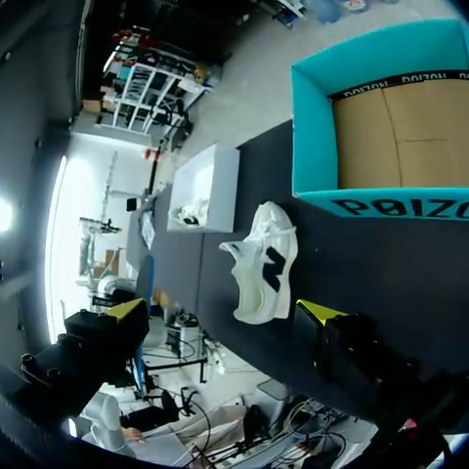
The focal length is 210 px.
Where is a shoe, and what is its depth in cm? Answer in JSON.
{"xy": [265, 256], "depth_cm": 43.2}
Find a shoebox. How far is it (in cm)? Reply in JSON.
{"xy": [380, 132], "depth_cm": 28.0}
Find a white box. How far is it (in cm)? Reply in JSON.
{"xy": [217, 183], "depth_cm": 63.7}
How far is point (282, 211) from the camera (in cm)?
46.6
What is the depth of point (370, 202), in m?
0.226
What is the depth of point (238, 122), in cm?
217.0
